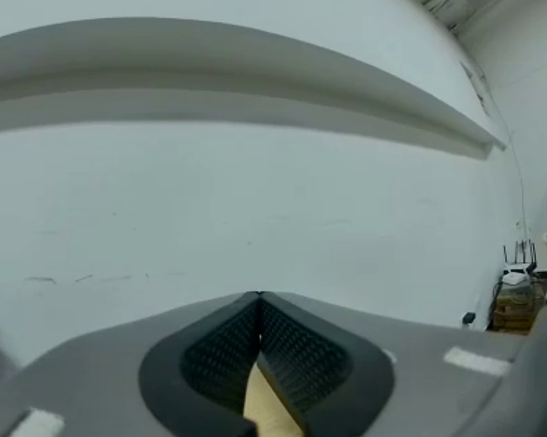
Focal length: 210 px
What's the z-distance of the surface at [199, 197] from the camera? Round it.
45 centimetres
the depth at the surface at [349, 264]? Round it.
59 centimetres
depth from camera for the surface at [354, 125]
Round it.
69 centimetres
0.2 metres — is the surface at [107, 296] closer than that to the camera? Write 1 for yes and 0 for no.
0
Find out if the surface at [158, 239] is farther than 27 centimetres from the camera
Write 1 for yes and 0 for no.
1
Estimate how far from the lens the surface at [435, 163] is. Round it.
91 centimetres
